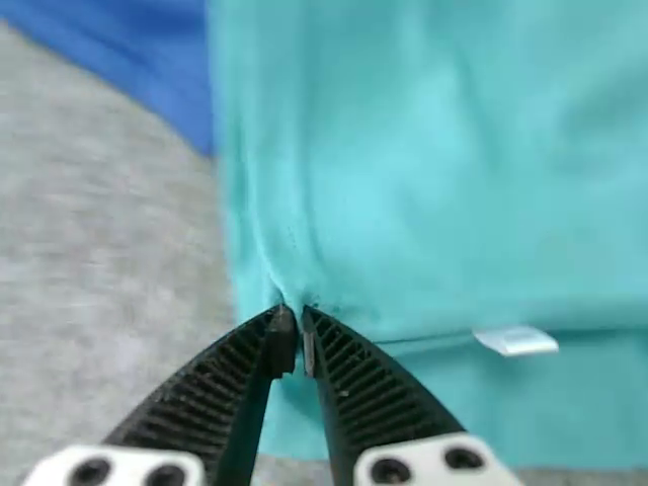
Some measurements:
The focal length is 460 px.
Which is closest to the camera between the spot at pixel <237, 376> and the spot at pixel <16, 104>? the spot at pixel <237, 376>
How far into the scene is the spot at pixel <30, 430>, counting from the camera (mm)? 161 millimetres
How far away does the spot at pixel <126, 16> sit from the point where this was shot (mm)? 148 millimetres
